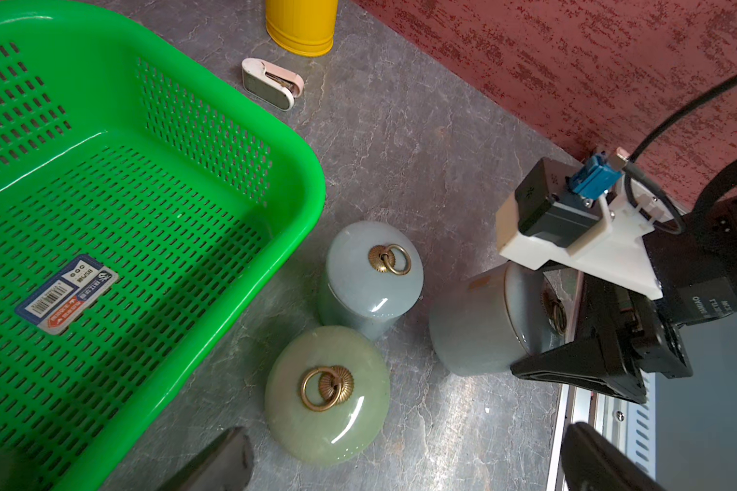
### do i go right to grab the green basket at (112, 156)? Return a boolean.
false

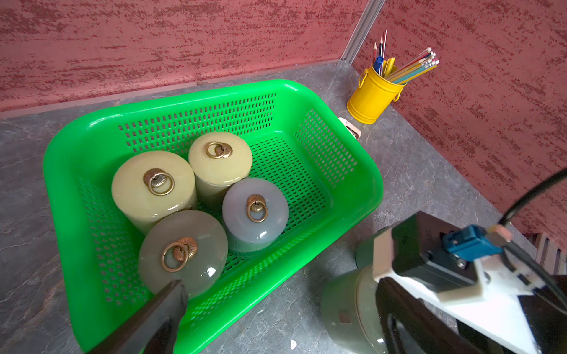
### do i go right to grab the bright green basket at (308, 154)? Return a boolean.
true

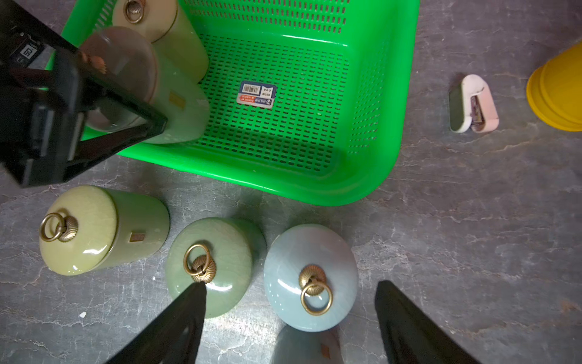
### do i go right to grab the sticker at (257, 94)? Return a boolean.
false

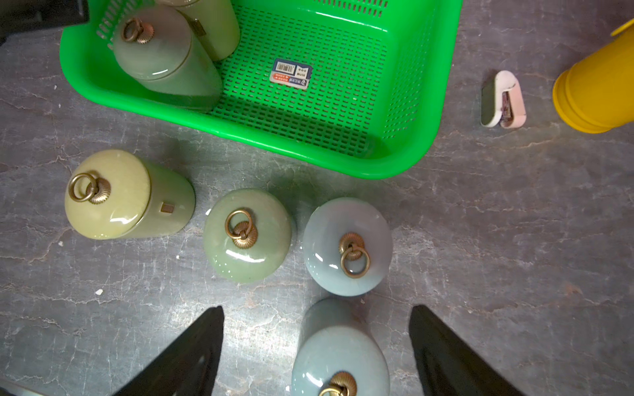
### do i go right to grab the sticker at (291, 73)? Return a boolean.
false

